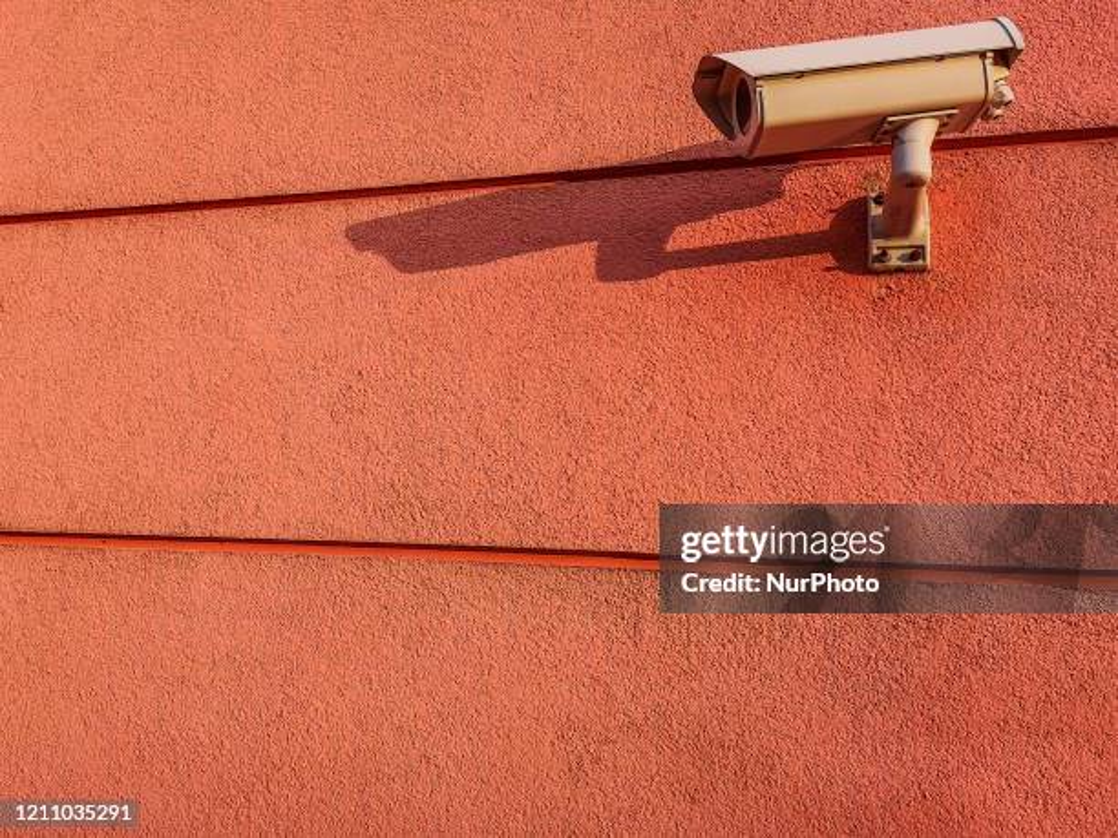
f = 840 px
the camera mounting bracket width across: 0.065 meters
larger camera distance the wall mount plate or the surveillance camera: The wall mount plate
